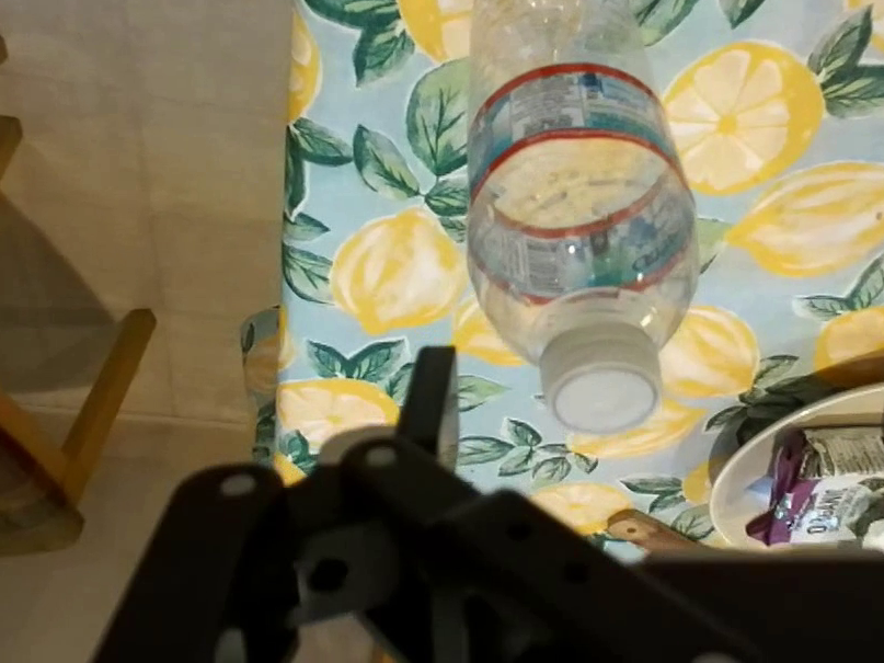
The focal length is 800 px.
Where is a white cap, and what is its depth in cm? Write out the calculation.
Position in the image: (601, 376)
Opposite edges: (594, 325), (606, 433)
Size in the image = sqrt((606 - 594)^2 + (433 - 325)^2) = 109 px
Real size ≈ 2.7 cm
Distance from the camera = focal length * real size / size in the image = 800 * 2.7 / 109 = 19.8 cm
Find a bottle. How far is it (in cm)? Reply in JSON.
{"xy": [582, 212], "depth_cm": 20.3}
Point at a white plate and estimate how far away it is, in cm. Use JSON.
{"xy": [737, 505], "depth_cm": 53.6}
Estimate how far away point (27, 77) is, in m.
1.165
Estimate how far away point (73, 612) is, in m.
1.371
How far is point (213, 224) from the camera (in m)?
1.360
